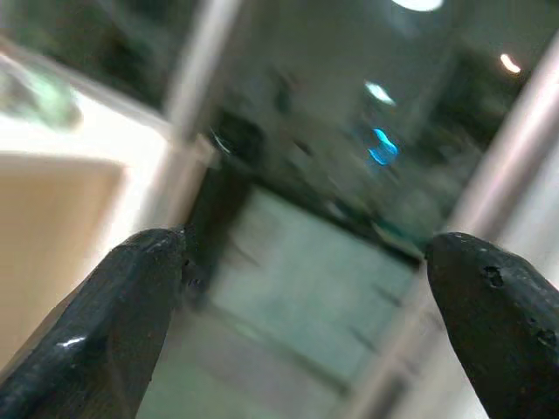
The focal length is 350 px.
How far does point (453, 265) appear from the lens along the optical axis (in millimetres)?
86

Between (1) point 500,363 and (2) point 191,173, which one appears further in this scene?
(2) point 191,173

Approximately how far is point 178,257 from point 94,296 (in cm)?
3.6

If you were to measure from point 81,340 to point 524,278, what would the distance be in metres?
0.080

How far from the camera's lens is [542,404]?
2.56 inches

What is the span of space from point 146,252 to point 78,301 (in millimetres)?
17

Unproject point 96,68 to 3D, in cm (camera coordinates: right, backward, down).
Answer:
(-44.7, -85.5, -33.5)

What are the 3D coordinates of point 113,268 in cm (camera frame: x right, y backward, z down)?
(-3.3, -6.9, 1.2)

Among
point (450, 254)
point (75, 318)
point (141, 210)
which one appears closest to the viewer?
point (75, 318)

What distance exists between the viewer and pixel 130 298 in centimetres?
6.6

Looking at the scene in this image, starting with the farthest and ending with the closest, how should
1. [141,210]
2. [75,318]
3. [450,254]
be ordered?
[141,210], [450,254], [75,318]

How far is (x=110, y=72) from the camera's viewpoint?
881 mm

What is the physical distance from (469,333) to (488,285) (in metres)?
0.013

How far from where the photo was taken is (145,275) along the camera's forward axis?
0.072 meters

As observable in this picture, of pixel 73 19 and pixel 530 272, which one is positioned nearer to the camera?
pixel 530 272

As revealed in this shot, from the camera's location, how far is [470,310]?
78mm

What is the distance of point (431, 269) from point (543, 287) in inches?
1.33

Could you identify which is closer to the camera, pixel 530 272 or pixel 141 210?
pixel 530 272

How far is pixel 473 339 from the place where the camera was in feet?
0.253

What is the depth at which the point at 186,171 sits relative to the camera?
2.662 feet

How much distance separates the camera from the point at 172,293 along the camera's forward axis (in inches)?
3.69

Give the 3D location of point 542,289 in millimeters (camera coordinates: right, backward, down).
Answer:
(49, -67, 16)
